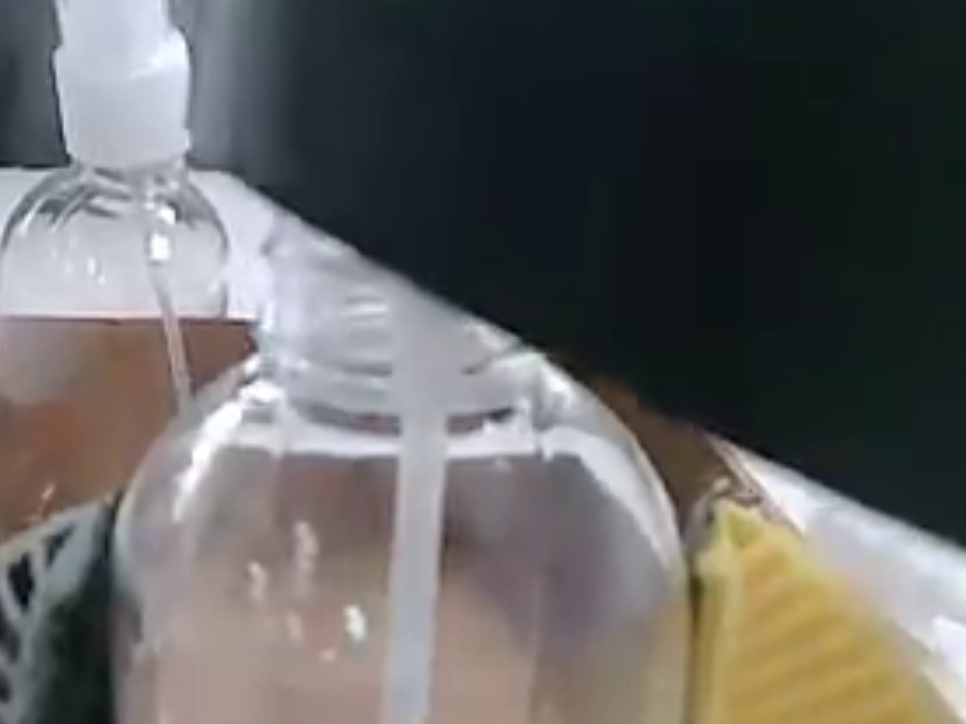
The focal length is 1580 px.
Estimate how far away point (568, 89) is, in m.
0.067
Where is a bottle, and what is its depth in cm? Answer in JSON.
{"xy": [110, 250], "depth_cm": 27.5}
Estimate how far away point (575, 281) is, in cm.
6.7
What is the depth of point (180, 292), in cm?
28.5
